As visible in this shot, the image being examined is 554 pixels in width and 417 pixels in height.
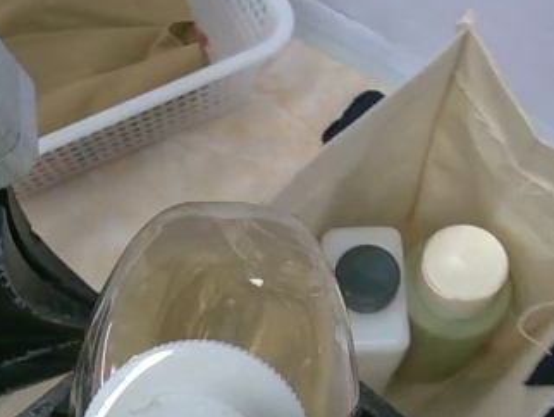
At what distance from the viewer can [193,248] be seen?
138 millimetres

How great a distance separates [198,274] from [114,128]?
428mm

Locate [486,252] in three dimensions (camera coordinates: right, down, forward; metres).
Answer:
(0.118, 0.026, 0.391)

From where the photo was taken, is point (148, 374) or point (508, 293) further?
point (508, 293)

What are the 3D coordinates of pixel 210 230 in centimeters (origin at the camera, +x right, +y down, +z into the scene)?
(-1.4, 0.5, 14.3)

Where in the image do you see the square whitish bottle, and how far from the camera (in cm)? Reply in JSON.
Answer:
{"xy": [367, 297], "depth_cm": 35.6}

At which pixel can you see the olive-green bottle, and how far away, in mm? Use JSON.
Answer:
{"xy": [460, 285], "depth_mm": 383}

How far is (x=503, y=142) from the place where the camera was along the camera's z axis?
0.339 meters

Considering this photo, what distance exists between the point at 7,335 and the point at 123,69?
312 mm

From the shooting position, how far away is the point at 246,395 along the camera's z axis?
0.314ft

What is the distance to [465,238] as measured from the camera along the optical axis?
0.394m

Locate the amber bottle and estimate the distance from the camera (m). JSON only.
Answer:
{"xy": [209, 369], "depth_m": 0.097}

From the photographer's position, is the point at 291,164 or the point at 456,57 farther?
the point at 291,164

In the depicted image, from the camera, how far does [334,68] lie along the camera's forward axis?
650mm

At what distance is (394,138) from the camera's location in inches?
14.68

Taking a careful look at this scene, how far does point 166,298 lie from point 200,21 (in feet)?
1.898

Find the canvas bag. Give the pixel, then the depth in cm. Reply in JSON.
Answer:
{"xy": [511, 166], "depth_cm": 34.1}

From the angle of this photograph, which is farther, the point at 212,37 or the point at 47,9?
the point at 212,37

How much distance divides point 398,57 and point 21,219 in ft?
1.571

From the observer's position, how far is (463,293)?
1.250ft

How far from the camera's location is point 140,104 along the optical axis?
50.7cm
